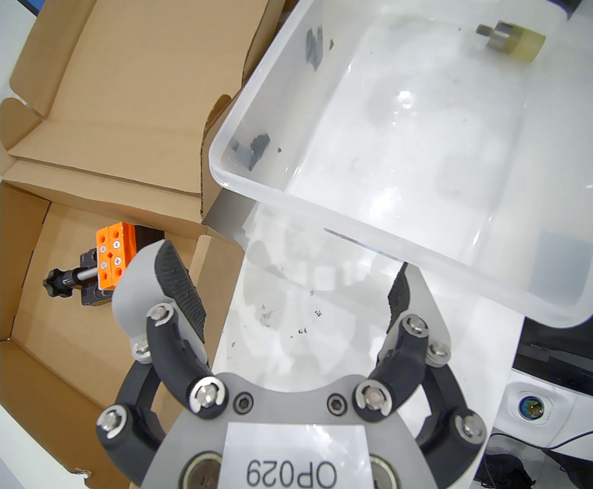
1. Need the camera-distance difference: the point at (86, 203) minus the point at (154, 340).
14.3 cm
2. From this vantage point, how far off is the point at (425, 355)?
7.2 cm
3. Measure the straight-line distance from the point at (425, 355) to the point at (454, 128).
21.6 cm
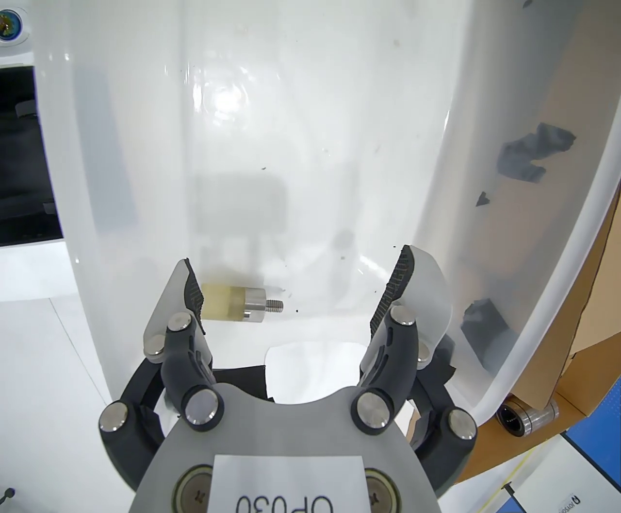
4. Need the camera-distance difference: the point at (82, 19) minus the point at (448, 400).
3.5 cm
5. From this vantage point, how far off is the point at (513, 432)?
31.1 cm
6. Measure the straight-line distance from the point at (283, 388) to the point at (220, 326).
9.7 cm
